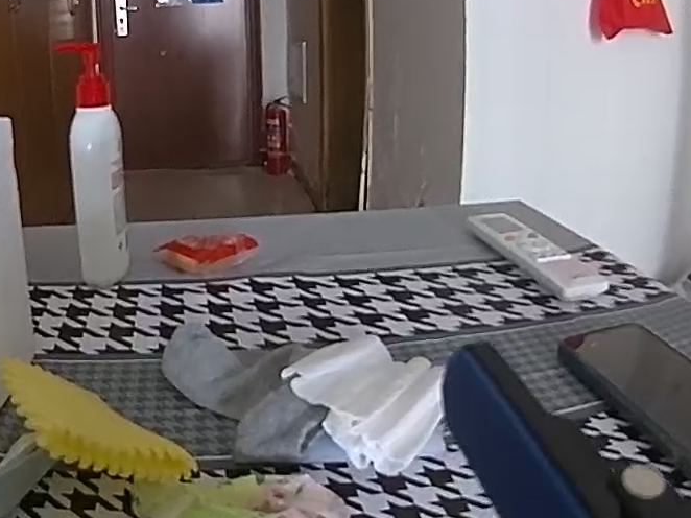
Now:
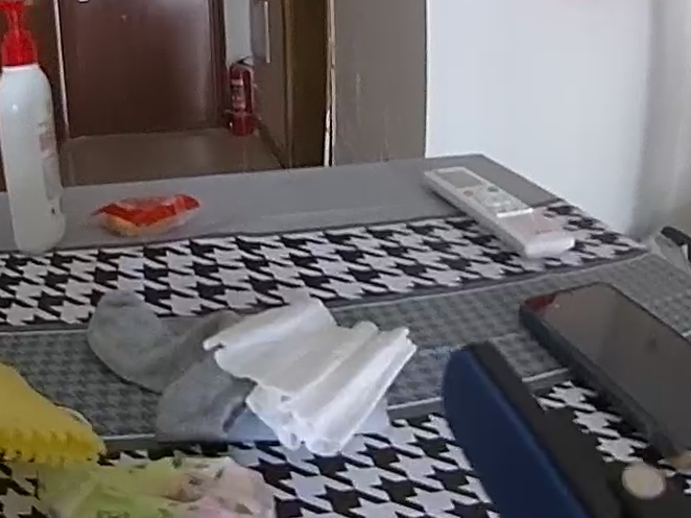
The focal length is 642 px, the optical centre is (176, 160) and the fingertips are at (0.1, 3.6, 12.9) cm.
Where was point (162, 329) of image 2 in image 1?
[233, 360]
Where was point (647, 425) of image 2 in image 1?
[674, 451]
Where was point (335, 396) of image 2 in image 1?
[399, 421]
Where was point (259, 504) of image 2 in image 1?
[336, 516]
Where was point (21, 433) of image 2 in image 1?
[126, 451]
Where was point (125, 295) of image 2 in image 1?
[194, 328]
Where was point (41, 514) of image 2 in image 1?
out of view
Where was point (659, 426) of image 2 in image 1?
[684, 452]
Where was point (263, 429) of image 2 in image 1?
[335, 451]
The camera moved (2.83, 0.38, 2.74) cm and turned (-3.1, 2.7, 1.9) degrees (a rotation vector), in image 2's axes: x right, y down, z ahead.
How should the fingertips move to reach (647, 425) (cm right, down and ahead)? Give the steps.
Match in image 1: (674, 451)
Lens distortion: too large to triangulate
Estimated depth ≈ 21.8 cm
Right of the camera ≈ 21.9 cm
Down from the camera ≈ 12.3 cm
Offset = (right, down, depth) - fingertips = (21.9, 12.3, 21.8) - (0.1, 3.6, 12.9) = (21.8, 8.7, 8.9) cm
If I closed now, would that point be between the fingertips? no
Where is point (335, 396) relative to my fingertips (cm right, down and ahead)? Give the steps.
Match in image 1: (399, 421)
Lens distortion: too large to triangulate
Estimated depth ≈ 26.1 cm
Right of the camera ≈ 7.0 cm
Down from the camera ≈ 10.3 cm
Offset = (right, down, depth) - fingertips = (7.0, 10.3, 26.1) - (0.1, 3.6, 12.9) = (6.9, 6.7, 13.2) cm
If I closed now, would that point be between the fingertips? no
